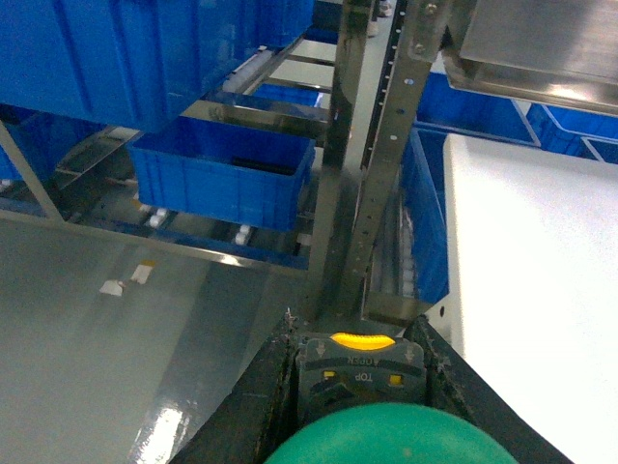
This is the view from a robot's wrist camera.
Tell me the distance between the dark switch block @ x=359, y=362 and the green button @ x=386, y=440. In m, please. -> Approx. 0.020 m.
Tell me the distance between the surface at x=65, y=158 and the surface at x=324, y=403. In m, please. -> Approx. 1.305 m.
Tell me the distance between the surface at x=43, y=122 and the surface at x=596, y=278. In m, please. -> Approx. 1.190 m.
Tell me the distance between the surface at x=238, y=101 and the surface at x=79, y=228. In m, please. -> Approx. 0.595 m.
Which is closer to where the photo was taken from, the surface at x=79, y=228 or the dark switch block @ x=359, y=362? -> The dark switch block @ x=359, y=362.
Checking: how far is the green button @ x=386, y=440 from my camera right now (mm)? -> Approx. 60 mm.
